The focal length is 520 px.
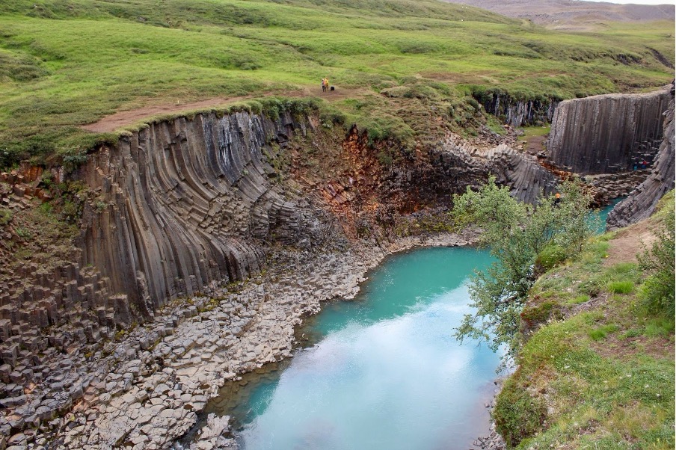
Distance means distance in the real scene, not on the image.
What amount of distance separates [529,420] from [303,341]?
13.7m

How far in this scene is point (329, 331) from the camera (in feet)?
82.7

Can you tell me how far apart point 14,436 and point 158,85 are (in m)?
23.2

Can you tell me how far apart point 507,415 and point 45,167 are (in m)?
21.5

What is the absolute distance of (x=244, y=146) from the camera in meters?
30.5

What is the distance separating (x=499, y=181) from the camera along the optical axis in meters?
39.2

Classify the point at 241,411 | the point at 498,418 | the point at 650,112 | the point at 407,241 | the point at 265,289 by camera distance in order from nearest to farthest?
the point at 498,418
the point at 241,411
the point at 265,289
the point at 407,241
the point at 650,112

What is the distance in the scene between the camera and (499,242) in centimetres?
1925

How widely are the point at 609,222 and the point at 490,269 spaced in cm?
1353

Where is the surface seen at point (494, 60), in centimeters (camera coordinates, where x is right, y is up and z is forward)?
(1839, 1935, 6066)

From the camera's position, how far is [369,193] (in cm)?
3616

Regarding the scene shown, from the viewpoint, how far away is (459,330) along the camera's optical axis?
19.3 metres

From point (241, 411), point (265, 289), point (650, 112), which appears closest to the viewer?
point (241, 411)

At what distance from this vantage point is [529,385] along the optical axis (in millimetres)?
12594

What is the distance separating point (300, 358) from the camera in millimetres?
22938

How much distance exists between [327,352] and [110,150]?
44.4ft

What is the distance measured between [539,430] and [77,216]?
19.4 metres

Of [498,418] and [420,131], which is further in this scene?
[420,131]

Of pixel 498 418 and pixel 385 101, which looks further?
pixel 385 101

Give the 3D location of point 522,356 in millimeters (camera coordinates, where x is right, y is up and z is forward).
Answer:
(4921, -3524, 13797)

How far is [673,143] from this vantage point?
29.7 metres

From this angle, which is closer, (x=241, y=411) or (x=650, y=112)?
(x=241, y=411)

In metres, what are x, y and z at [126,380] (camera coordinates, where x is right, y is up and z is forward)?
(-8.04, -5.91, 19.59)
